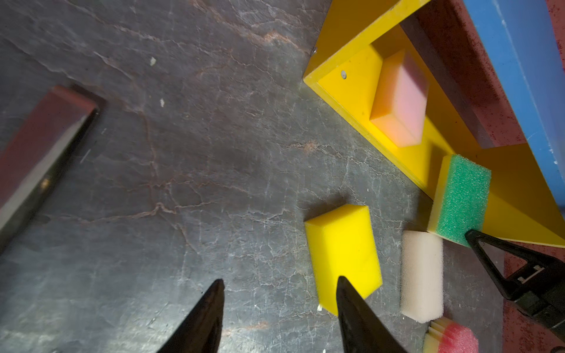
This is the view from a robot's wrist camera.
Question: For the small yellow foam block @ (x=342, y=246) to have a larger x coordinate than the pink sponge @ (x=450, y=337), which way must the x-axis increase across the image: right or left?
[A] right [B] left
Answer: [B]

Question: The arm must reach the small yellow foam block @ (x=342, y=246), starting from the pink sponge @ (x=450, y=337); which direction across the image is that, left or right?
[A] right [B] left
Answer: [B]

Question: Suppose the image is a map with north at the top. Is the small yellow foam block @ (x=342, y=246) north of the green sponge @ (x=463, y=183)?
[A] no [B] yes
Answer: [A]

